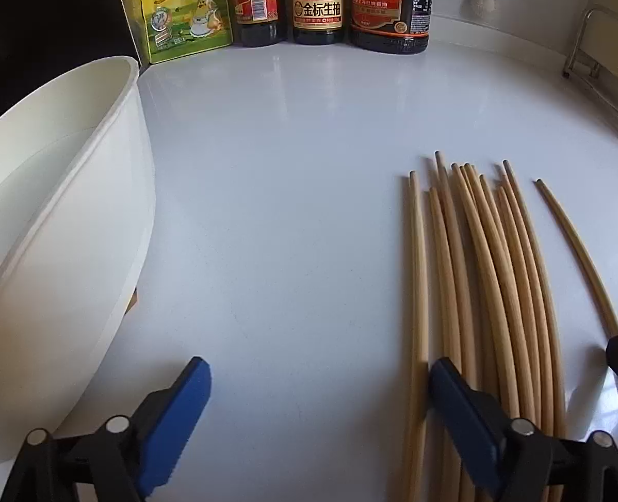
Prompt: Does this frame include the white worktop?
Response: Yep.

Prompt: Give me the depth of the point at 430,436. In m, please.
Response: 0.098 metres.

